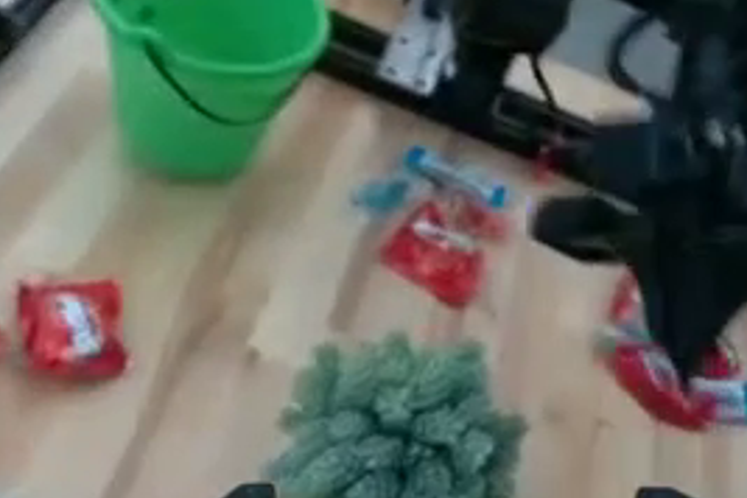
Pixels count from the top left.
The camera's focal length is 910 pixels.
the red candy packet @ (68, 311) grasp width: 6 cm
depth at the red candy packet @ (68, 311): 59 cm
